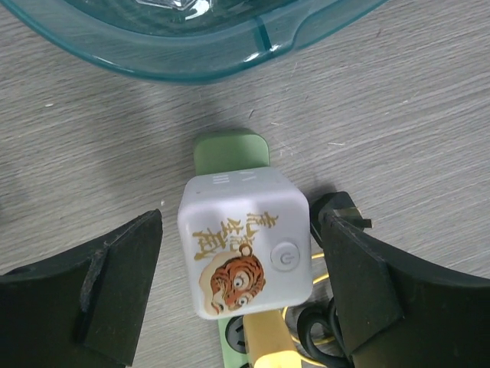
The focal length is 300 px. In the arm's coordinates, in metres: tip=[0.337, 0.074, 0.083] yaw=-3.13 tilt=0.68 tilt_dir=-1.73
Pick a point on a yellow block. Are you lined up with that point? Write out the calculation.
Yellow block: at (271, 349)
Spot straight below the gripper: (240, 219)
Gap right in the image: about 0.017 m
Gap up in the image: about -0.076 m
Image right, in the arm's axes = (cos(yaw), sin(yaw)) = (cos(-3.13), sin(-3.13)) = (-1.000, -0.012)
Image up, in the arm's axes = (-sin(yaw), cos(yaw)) = (0.012, -1.000)
Move = gap right * image right + gap up * image up = 0.017 * (-1.000, -0.012) + (-0.076) * (0.012, -1.000) = (-0.018, 0.076) m
New position = tip + move = (0.337, 0.074) + (-0.018, 0.076) = (0.319, 0.150) m
Distance to move = sqrt((-0.018)^2 + 0.076^2) = 0.078 m
Lined up (within 0.02 m)? 0.078 >= 0.02, so no
